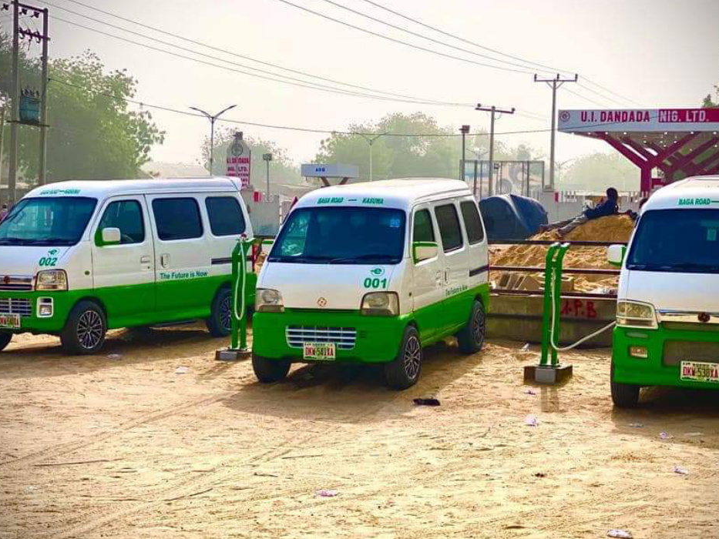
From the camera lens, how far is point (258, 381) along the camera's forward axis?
1330 centimetres

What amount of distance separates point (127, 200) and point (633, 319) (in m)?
7.47

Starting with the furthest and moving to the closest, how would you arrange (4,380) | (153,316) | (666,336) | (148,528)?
1. (153,316)
2. (4,380)
3. (666,336)
4. (148,528)

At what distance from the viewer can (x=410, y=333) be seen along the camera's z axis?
12.6 m

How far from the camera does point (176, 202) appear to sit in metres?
16.4

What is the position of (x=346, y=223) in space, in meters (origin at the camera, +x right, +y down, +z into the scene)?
(-0.15, -0.52, 13.15)

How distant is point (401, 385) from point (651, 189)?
35.3 metres

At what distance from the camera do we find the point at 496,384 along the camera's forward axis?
43.0 feet

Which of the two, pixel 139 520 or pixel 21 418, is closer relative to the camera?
pixel 139 520

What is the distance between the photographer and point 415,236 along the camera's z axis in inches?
515

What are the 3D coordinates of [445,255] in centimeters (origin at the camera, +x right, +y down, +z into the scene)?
(102, -17, 1385)

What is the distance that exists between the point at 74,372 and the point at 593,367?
628 centimetres

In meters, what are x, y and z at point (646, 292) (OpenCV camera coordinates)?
(2.76, 0.22, 11.19)

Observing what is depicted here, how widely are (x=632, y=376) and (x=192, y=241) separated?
291 inches

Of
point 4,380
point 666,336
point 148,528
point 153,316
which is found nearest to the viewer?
point 148,528

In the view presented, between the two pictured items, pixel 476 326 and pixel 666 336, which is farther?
pixel 476 326

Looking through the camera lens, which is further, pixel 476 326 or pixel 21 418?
pixel 476 326

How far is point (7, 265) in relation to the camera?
15.0m

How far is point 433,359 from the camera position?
48.9 ft

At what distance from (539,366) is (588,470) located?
4.34 meters

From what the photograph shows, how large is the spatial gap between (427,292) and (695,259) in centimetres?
310

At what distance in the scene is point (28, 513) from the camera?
302 inches

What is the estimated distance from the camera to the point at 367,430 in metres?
10.7
